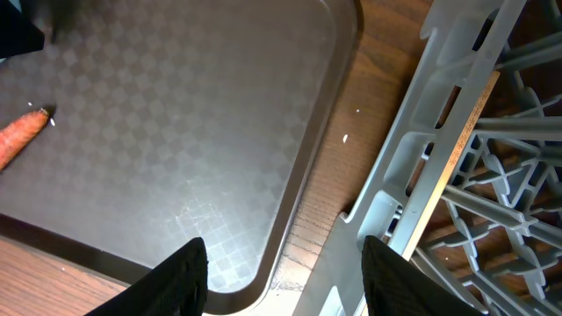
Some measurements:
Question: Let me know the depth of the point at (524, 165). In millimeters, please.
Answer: roughly 210 millimeters

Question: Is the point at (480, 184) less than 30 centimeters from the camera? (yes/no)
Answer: yes

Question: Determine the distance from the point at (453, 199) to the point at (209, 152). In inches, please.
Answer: roughly 7.5 inches

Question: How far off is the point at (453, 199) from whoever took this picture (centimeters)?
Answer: roughly 19.7 centimeters

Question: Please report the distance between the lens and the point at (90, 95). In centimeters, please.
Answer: roughly 25.2 centimeters

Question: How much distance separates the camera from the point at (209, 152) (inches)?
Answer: roughly 9.7 inches

